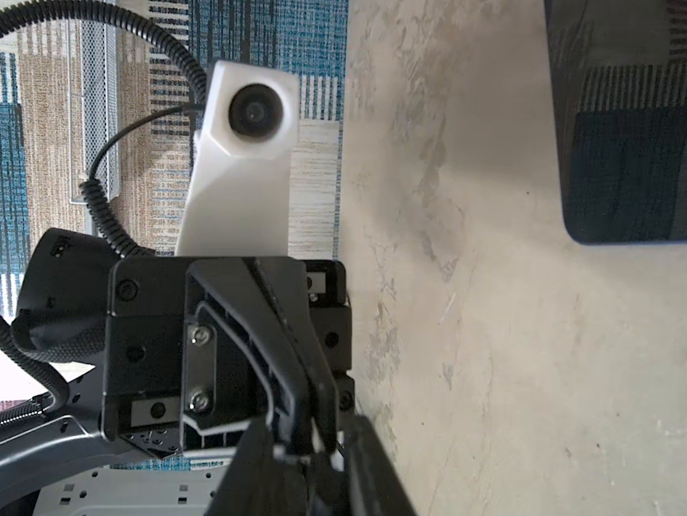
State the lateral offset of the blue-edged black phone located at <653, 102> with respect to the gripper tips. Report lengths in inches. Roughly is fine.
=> Just about 5 inches to the right.
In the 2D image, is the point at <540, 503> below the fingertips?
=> Yes.
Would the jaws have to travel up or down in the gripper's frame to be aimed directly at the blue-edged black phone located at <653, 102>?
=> Move the gripper up.
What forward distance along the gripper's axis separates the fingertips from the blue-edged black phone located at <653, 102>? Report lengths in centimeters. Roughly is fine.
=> About 9 centimeters, forward only.
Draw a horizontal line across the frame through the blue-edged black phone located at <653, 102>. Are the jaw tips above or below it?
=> The jaw tips appear below the blue-edged black phone located at <653, 102> in the frame.
